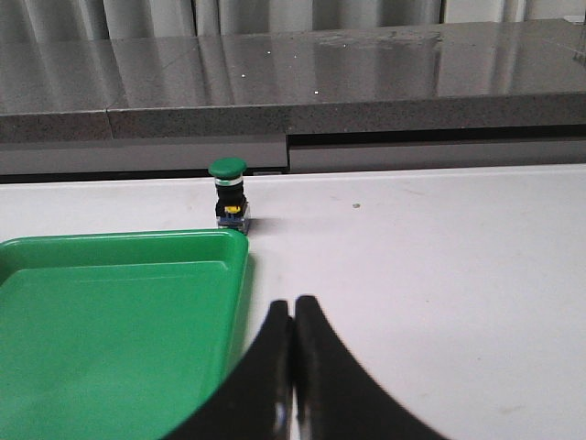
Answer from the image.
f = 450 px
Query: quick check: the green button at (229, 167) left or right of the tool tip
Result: left
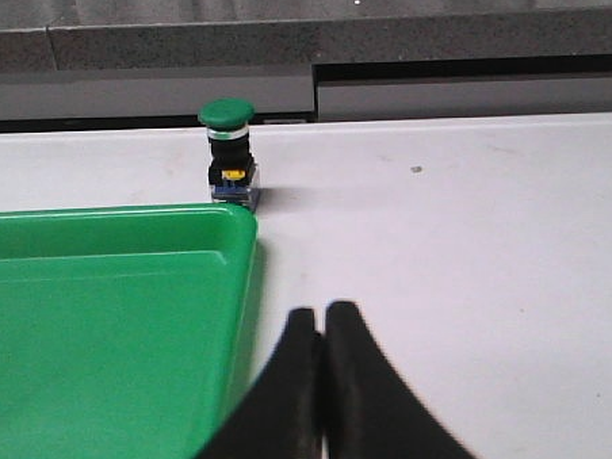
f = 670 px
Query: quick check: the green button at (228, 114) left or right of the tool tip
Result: left
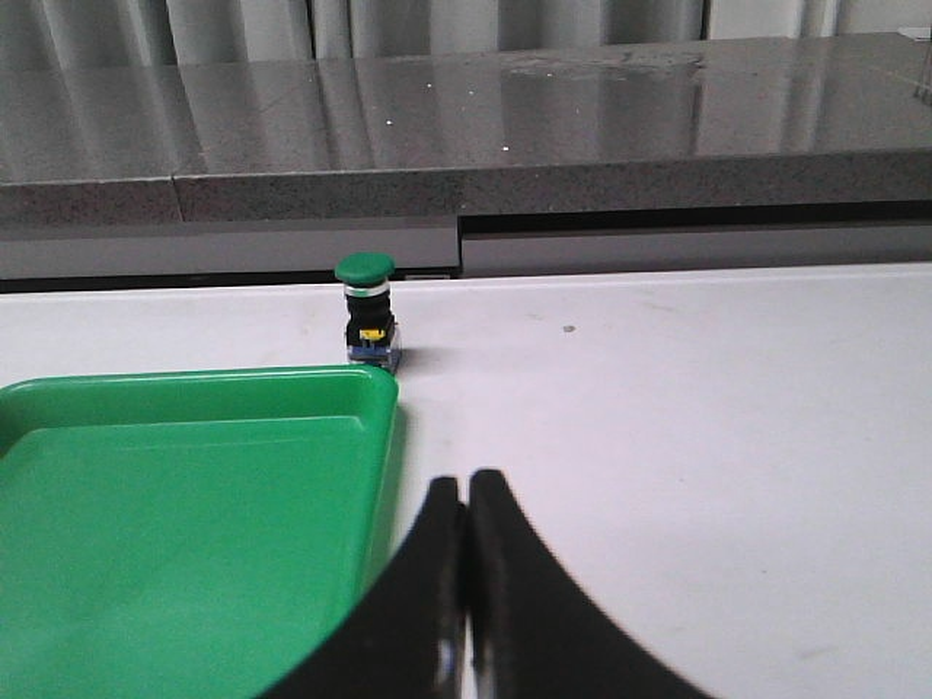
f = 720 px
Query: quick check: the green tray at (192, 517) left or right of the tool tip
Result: left
